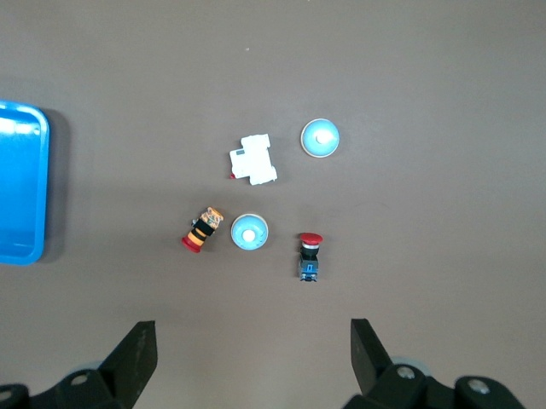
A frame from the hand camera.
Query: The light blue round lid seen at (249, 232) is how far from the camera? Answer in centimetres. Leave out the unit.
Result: 54.1
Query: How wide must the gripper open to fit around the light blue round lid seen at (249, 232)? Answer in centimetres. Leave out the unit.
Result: 6.1
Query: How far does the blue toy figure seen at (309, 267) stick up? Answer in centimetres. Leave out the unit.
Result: 3.7
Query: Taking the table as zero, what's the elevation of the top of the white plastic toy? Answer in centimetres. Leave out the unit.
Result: 3.4
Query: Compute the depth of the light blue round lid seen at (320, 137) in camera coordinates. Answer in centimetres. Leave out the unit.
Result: 52.4
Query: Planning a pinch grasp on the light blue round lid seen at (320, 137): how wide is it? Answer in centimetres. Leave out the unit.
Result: 6.0
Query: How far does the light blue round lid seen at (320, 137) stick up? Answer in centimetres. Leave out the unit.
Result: 3.9
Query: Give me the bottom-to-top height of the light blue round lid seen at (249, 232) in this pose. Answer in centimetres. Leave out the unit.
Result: 4.1
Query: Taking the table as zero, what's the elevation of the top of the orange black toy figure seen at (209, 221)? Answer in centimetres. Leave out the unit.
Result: 3.2
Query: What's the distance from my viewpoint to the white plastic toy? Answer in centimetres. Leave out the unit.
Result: 53.0
